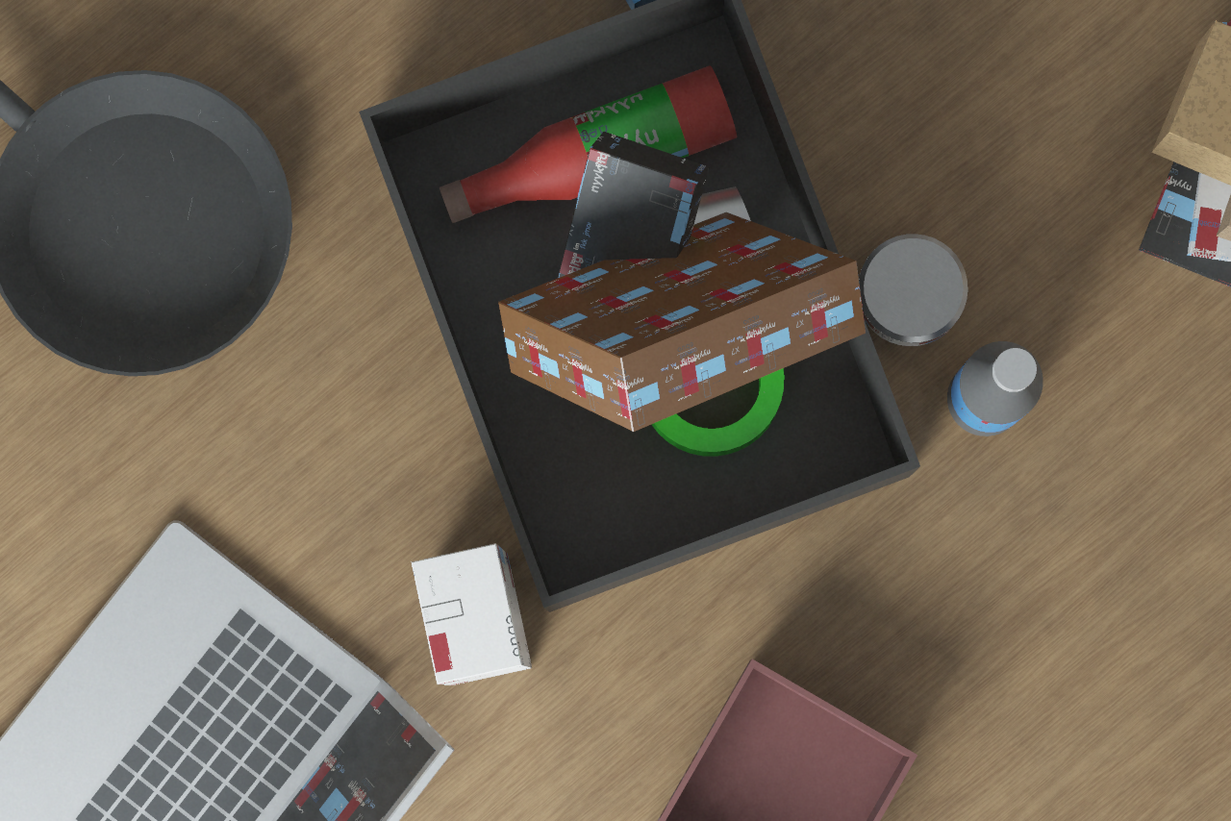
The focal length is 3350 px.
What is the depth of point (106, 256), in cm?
263.7
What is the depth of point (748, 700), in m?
2.60
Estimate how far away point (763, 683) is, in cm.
260.1
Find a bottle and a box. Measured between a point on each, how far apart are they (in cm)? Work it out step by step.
Bottle: at (994, 388), depth ≈ 242.8 cm
Box: at (471, 614), depth ≈ 243.8 cm
Offset in the image plane ≈ 41.4 cm
Depth offset = 243.8 − 242.8 = 1.0 cm
Straight-line distance = √(offset in the image plane² + depth offset²) = √(41.4² + 1.0²) = 41.4 cm
